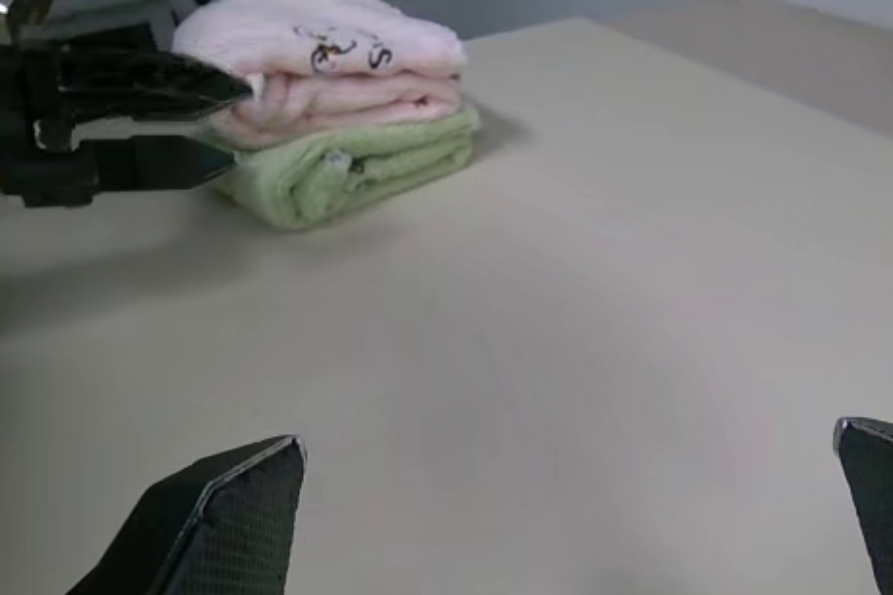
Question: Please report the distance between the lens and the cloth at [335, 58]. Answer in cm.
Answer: 42.3

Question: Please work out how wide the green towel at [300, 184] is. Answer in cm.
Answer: 4.5

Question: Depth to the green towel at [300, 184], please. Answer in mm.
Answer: 421

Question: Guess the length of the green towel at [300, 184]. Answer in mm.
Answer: 148

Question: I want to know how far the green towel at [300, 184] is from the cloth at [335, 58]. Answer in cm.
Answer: 7.3

